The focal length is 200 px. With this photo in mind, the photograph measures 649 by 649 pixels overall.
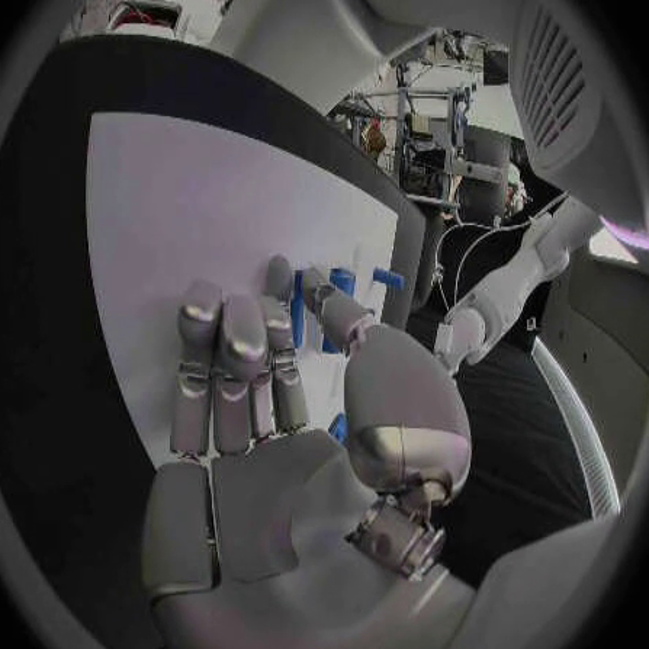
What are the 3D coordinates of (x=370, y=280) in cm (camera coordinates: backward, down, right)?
(-27.4, -5.0, 6.7)

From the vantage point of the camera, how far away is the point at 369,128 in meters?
1.207

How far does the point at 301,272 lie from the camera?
14.6 cm

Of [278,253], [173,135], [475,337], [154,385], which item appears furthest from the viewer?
[475,337]

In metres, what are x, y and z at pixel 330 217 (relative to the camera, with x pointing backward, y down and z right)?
(-0.167, -0.078, 0.006)

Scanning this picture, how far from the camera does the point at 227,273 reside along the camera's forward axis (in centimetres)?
10.3

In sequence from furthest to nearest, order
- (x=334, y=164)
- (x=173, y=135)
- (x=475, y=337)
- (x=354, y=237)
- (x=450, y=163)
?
(x=450, y=163) → (x=475, y=337) → (x=354, y=237) → (x=334, y=164) → (x=173, y=135)

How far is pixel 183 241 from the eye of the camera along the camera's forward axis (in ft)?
0.255

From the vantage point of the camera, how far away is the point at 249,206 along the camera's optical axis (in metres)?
0.103

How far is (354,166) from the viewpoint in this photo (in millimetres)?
182

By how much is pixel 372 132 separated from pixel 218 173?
1.647 m

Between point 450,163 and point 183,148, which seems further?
point 450,163

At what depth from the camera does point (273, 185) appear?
0.368 ft

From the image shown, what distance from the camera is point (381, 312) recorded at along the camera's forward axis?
376 millimetres

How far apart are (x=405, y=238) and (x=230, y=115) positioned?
1.387ft

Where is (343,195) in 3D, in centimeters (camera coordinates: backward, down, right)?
(-17.5, -10.2, 2.0)

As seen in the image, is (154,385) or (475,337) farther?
(475,337)

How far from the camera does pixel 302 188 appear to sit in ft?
0.434

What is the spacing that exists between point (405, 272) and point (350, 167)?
363mm

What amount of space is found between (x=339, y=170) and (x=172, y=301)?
165mm

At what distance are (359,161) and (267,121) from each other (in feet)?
0.415

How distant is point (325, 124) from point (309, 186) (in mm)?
54

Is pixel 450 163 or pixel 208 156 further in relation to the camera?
pixel 450 163
